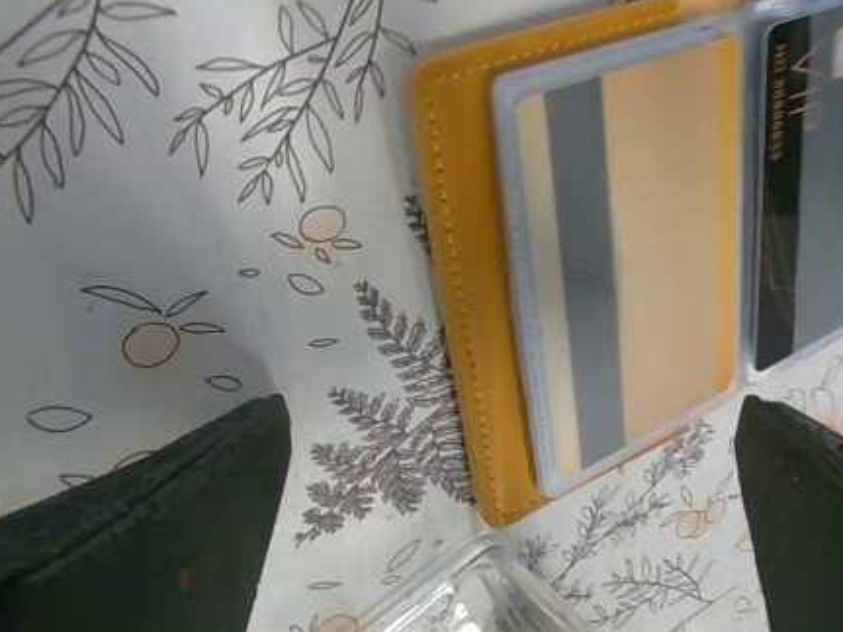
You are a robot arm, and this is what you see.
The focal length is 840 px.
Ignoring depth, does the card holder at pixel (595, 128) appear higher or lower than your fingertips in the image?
higher
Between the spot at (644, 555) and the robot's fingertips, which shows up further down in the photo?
the spot at (644, 555)
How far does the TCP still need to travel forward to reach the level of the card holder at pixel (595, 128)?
4.6 centimetres
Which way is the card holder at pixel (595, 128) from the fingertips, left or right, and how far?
right by 1.5 centimetres
